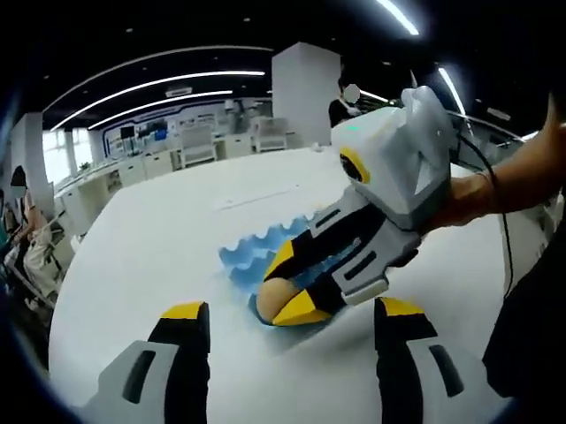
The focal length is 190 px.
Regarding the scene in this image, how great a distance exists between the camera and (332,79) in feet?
9.241

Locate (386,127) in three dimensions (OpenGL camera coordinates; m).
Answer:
(0.052, 0.046, -0.082)

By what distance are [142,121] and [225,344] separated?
7309mm

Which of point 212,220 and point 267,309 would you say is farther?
point 212,220

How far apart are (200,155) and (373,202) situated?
250.0 cm

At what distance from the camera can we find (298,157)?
925 millimetres

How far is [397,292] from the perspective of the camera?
0.200 metres

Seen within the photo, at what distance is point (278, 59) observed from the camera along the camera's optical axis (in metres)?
2.878

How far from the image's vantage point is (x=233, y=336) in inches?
6.36

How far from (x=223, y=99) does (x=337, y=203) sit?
729.8 cm

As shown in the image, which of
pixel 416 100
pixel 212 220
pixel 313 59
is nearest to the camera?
pixel 416 100

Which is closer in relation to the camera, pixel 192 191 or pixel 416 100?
pixel 416 100

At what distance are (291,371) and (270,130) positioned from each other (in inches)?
114.71

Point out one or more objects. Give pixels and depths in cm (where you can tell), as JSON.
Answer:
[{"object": "white table", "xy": [160, 257], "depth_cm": 26.7}, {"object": "tan egg", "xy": [270, 300], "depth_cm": 15.3}, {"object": "blue egg tray", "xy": [252, 257]}]

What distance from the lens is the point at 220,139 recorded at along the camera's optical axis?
2428mm

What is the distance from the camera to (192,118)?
5.770m

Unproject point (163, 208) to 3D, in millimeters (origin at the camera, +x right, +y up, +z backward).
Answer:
(-350, 18, -439)

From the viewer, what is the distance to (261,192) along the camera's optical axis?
51.0 cm
